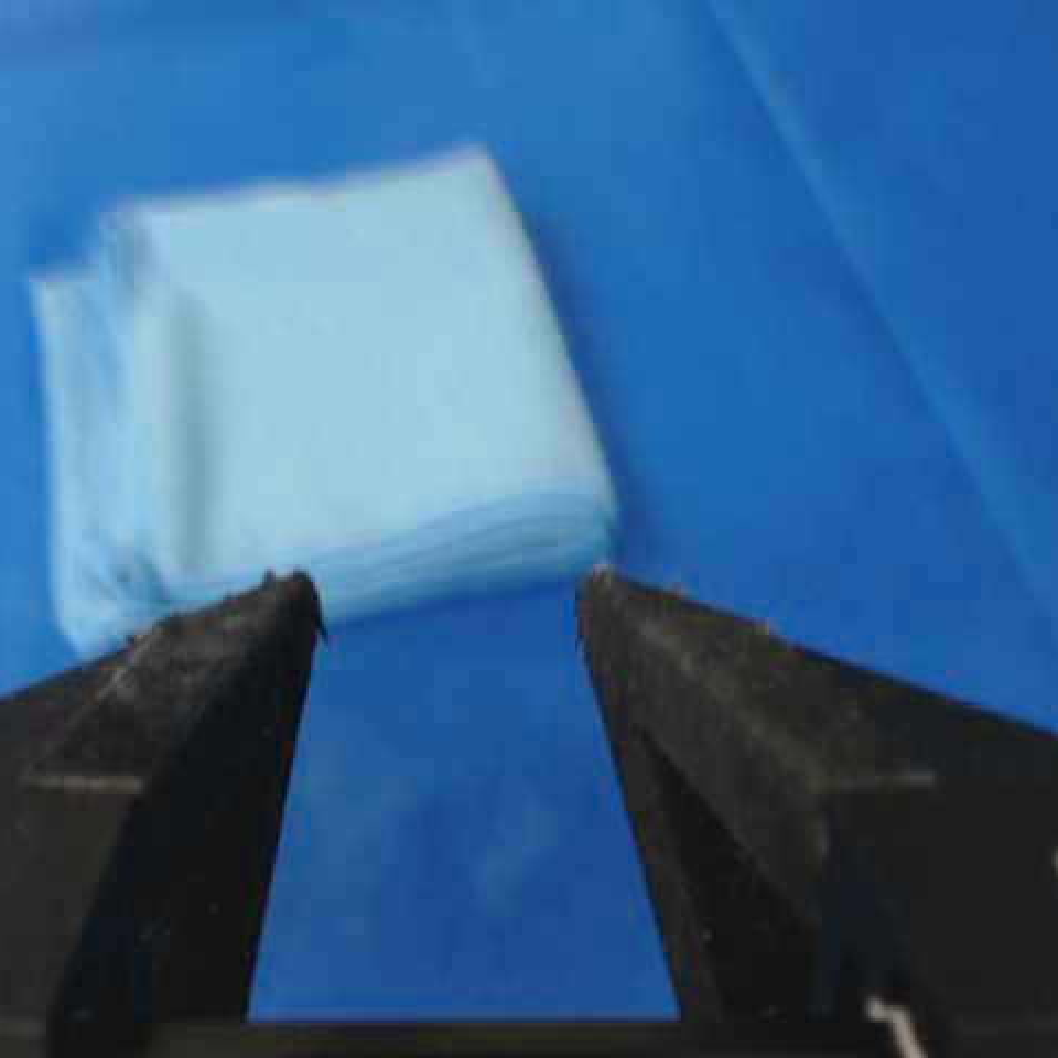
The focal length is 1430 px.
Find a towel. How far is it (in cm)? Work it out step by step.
Pixel: (318, 395)
Edge pixels: (48, 442), (568, 359)
Span in the image = sqrt((568 - 48)**2 + (442 - 359)**2) = 527 px
True span ~ 14.9 cm
Depth = focal length * true span / span in the image = 1430 * 14.9 / 527 = 40.4 cm
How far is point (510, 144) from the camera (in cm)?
47.1
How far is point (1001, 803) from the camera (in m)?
0.087
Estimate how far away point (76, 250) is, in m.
0.457
